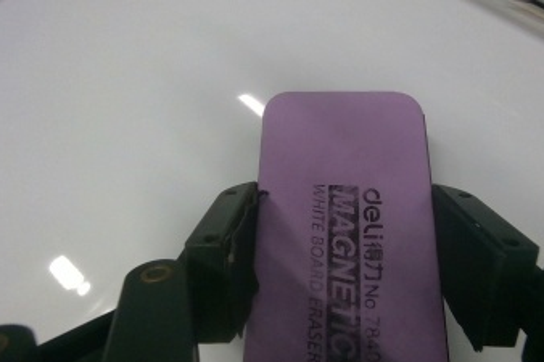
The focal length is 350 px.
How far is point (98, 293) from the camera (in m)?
0.12
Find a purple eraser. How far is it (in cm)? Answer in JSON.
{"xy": [345, 325], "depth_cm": 7.9}
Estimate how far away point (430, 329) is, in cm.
7.8
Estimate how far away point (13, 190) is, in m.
0.13
